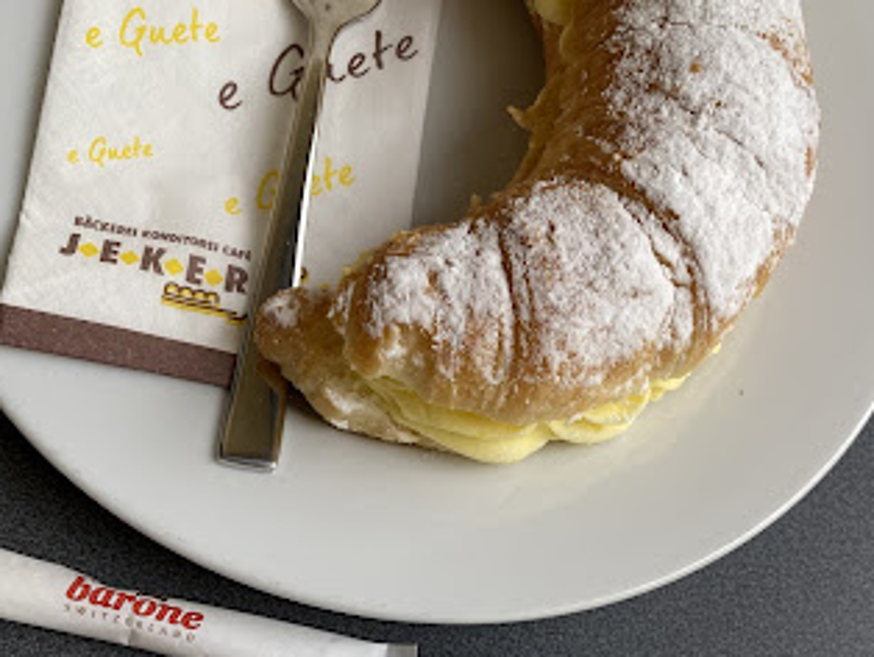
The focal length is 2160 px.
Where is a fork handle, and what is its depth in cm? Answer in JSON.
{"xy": [276, 271], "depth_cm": 45.7}
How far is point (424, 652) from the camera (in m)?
0.48
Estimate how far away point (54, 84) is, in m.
0.45
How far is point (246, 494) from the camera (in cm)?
44.7
